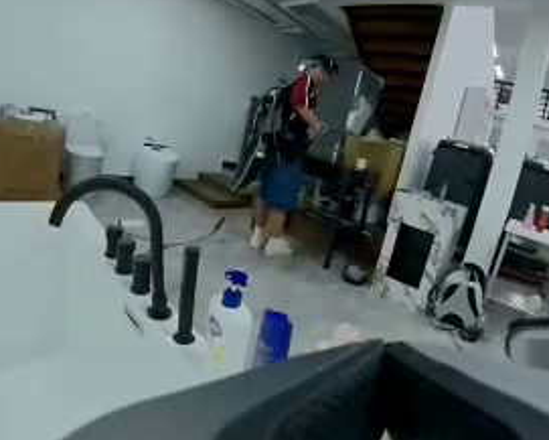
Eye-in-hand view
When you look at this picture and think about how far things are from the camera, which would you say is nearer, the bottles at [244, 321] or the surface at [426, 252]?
The bottles at [244, 321]

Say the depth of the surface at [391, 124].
4.47 m

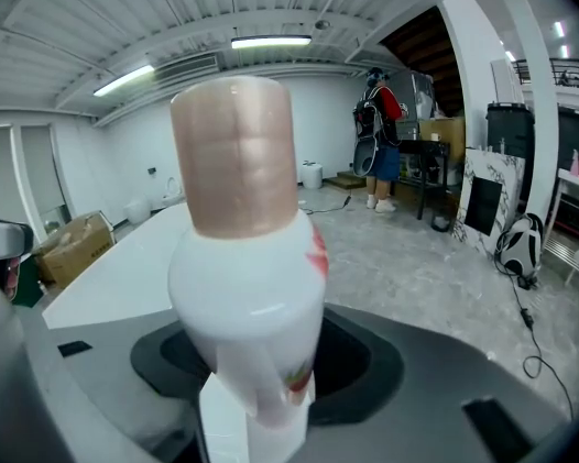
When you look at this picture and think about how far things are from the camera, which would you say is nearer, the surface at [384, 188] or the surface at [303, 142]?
The surface at [384, 188]

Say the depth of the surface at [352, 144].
3.67 m

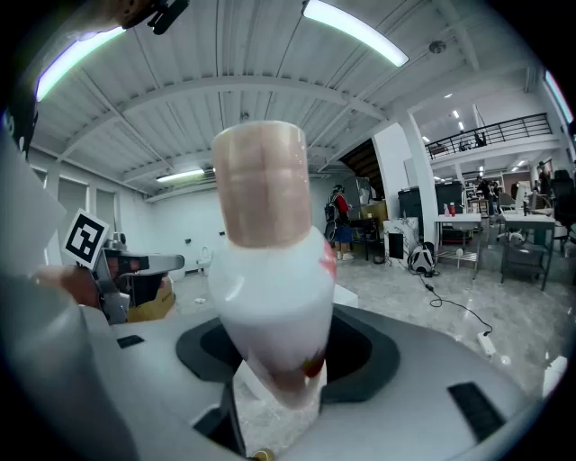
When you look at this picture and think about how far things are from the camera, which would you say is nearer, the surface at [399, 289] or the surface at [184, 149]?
The surface at [399, 289]

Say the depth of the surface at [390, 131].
2.59 m

